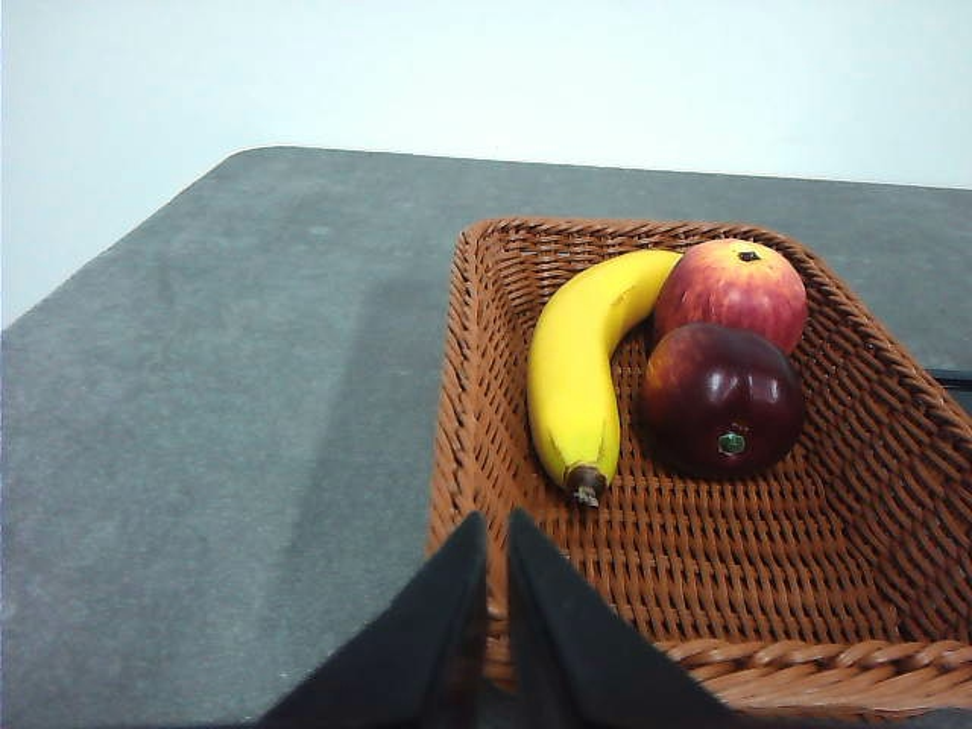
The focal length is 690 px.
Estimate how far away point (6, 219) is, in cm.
73.8
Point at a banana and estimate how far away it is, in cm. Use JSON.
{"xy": [580, 372], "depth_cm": 28.6}
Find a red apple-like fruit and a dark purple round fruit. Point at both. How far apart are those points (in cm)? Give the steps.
Red apple-like fruit: at (734, 287), depth ≈ 31.2 cm
Dark purple round fruit: at (723, 397), depth ≈ 26.6 cm
Offset across the image ≈ 5.1 cm
Depth offset = 31.2 − 26.6 = 4.6 cm
Total distance = √(offset across the image² + depth offset²) = √(5.1² + 4.6²) = 6.9 cm
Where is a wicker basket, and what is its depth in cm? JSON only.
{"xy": [699, 583], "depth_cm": 24.8}
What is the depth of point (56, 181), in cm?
71.8
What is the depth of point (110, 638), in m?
0.226
